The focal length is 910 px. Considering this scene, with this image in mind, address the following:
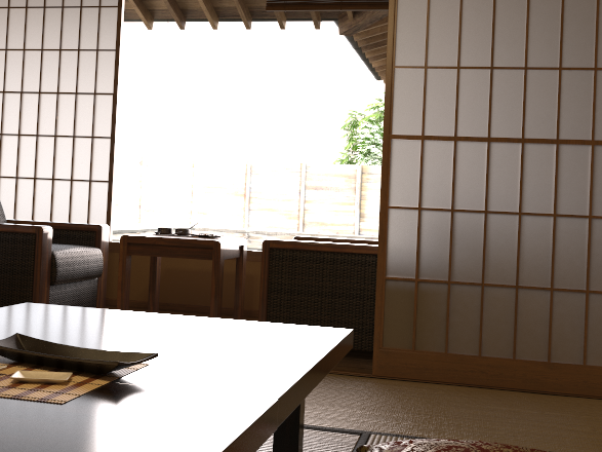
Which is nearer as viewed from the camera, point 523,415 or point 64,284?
point 523,415

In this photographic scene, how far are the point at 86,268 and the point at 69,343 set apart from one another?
3018 mm

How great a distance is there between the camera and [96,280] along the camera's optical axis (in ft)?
17.1

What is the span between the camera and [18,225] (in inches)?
178

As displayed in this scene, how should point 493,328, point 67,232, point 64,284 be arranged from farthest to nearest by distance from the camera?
point 493,328 > point 67,232 > point 64,284

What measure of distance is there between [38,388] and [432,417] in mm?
1884

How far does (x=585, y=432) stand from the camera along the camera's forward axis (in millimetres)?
3060

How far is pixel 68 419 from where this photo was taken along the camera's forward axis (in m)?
1.33

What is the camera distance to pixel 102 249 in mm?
5243

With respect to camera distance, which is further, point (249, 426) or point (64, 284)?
point (64, 284)

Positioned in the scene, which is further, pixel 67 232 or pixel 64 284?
pixel 67 232

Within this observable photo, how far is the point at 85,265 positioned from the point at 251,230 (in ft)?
20.8

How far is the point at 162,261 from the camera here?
18.9ft

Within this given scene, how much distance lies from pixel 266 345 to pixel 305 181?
9.67 metres

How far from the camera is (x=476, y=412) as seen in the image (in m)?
3.27

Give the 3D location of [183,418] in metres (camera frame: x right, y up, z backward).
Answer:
(-0.18, -0.29, -1.39)

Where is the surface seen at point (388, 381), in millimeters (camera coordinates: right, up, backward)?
(348, -624, -3737)

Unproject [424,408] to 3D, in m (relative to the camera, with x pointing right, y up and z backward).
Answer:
(0.43, -0.64, -3.27)

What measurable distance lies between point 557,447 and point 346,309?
151cm

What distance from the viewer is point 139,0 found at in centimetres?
726

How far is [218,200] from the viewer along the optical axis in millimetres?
12001

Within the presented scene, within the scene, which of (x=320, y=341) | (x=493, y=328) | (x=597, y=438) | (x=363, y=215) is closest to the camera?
(x=320, y=341)

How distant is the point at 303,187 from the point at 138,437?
1053 cm
